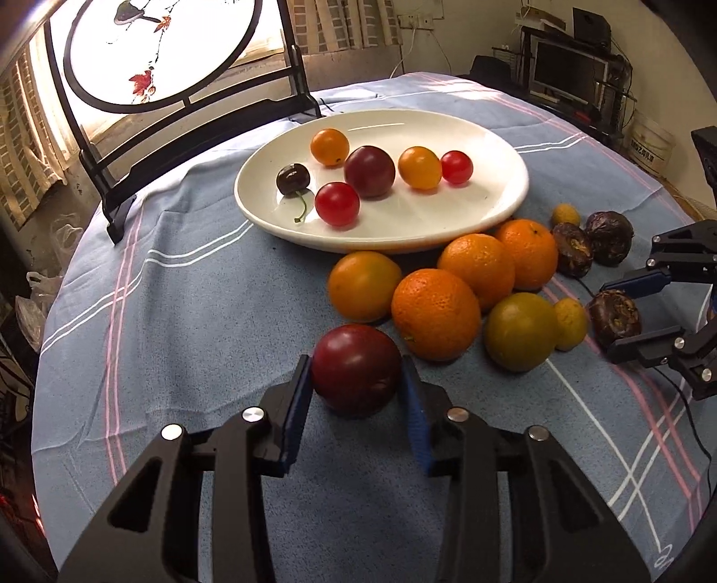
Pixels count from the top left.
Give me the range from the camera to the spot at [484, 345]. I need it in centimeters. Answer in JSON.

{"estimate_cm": 13.1}

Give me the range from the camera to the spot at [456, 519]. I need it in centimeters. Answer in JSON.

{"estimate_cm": 4.3}

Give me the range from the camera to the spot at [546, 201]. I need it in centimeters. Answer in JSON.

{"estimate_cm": 19.9}

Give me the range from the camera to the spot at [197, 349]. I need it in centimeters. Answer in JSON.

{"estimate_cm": 14.9}

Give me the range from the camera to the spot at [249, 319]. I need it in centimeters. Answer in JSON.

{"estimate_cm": 16.1}

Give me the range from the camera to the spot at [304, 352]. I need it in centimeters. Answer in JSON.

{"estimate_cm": 14.1}

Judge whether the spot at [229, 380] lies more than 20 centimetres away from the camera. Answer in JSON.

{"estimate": false}

